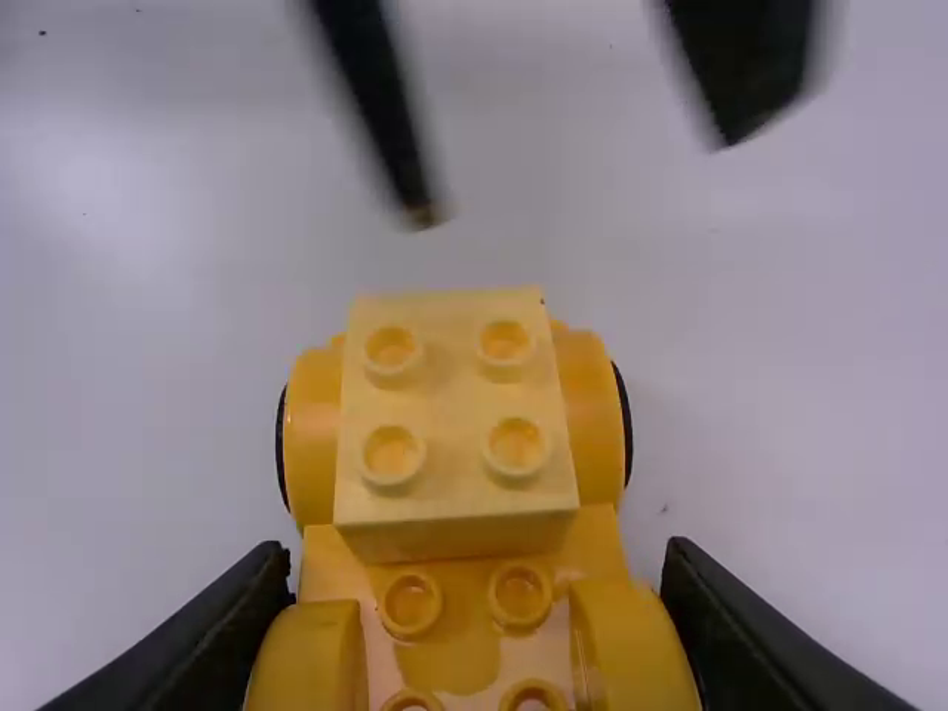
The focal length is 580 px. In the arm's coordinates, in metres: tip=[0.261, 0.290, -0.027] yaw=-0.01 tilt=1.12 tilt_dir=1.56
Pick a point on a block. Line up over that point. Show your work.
Block: pixel (455, 459)
Going straight down, the gripper lands at: (480, 575)
Gap right in the picture ≈ -0.003 m
Gap up in the picture ≈ 0.005 m
Picture right, in the arm's axes = (cos(yaw), sin(yaw)) = (cos(-0.01), sin(-0.01)) = (1.000, -0.010)
Picture up, in the arm's axes = (-sin(yaw), cos(yaw)) = (0.010, 1.000)
Move = gap right × picture right + gap up × picture up = -0.003 × (1.000, -0.010) + 0.005 × (0.010, 1.000) = (-0.003, 0.005) m
New position = tip + move = (0.261, 0.290) + (-0.003, 0.005) = (0.258, 0.295) m
Distance to move = √((-0.003)² + 0.005²) = 0.006 m
Lined up before the move (within 0.02 m)? 0.006 < 0.02, so yes
